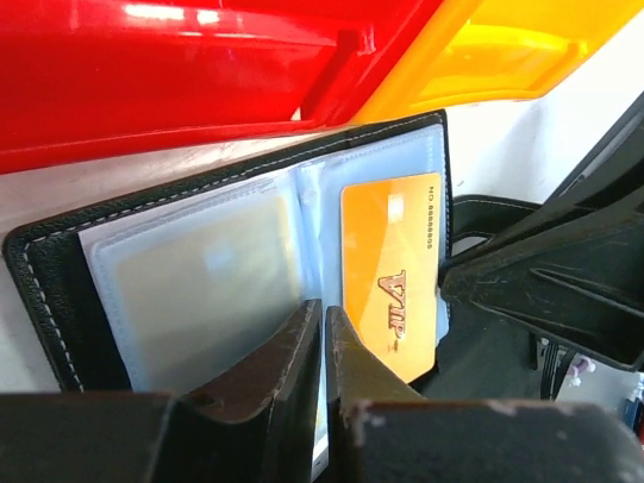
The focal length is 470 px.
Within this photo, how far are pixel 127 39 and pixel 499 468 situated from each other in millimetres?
65

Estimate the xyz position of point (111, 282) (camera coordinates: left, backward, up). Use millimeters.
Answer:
(48, -108, -9)

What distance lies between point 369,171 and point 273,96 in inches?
2.92

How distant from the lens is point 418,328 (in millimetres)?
192

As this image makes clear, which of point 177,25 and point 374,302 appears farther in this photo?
point 374,302

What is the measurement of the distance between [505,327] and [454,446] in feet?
0.884

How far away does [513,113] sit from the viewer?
24.4cm

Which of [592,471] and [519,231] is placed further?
[519,231]

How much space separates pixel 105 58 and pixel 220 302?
0.077 metres

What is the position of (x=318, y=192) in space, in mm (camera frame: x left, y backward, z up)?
(1, -146, 15)

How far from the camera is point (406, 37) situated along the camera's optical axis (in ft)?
0.303

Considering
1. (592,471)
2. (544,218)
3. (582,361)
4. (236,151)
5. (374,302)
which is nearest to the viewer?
(592,471)

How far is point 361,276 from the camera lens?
164mm

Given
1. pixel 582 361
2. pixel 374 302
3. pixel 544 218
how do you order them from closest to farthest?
pixel 374 302 < pixel 544 218 < pixel 582 361

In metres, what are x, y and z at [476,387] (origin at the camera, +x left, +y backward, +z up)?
(-0.089, -0.262, -0.084)

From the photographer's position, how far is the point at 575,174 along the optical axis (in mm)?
325

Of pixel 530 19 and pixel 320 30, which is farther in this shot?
pixel 530 19

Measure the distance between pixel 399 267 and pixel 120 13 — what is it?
5.25 inches

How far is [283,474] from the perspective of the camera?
0.202 feet

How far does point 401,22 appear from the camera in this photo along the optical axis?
0.088 meters

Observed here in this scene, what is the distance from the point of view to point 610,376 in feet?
1.649

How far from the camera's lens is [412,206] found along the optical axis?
0.581 feet

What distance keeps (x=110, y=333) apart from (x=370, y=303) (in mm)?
90
